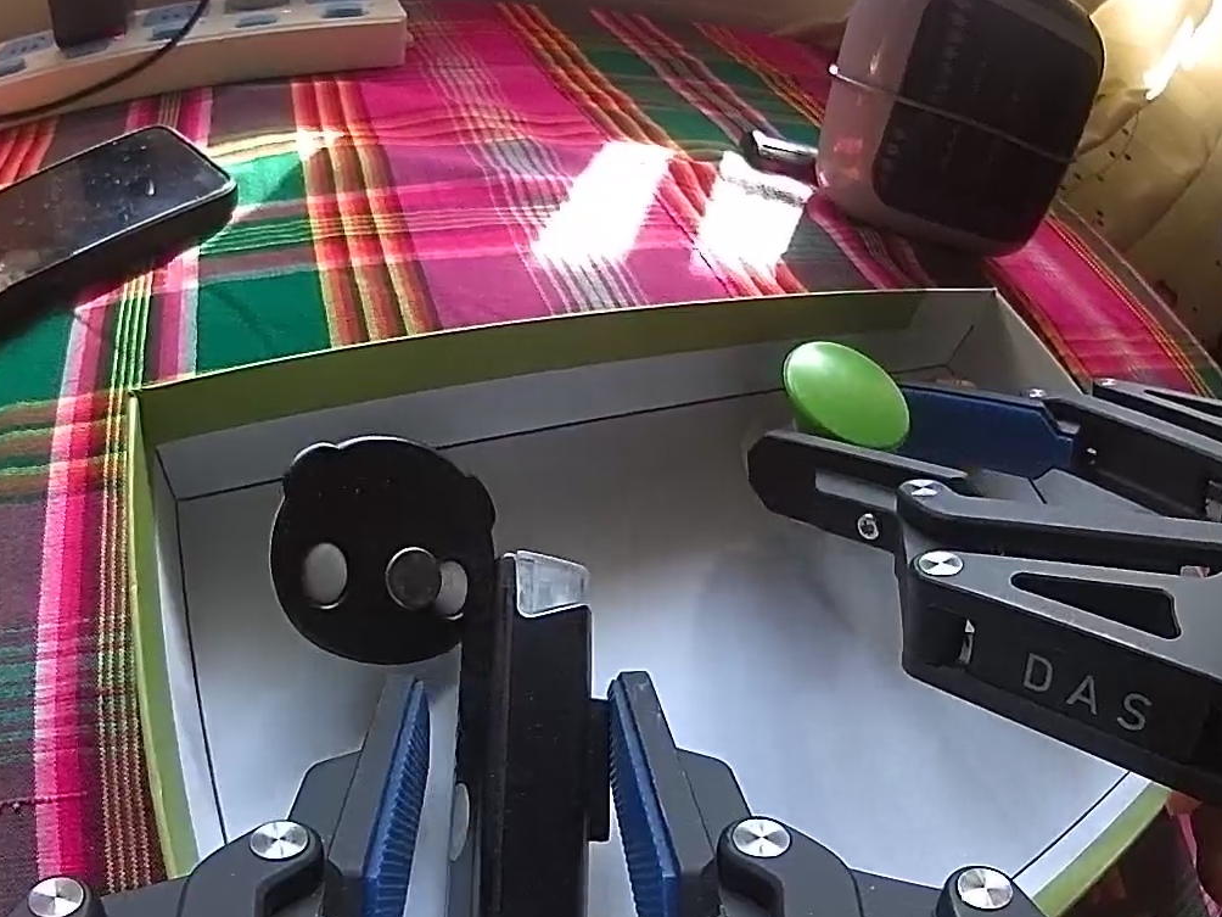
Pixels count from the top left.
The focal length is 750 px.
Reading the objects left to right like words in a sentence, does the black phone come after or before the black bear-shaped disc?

before

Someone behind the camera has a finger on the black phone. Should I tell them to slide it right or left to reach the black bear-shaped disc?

right

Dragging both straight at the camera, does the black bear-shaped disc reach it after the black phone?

no

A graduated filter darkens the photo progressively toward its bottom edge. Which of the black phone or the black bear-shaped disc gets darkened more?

the black bear-shaped disc

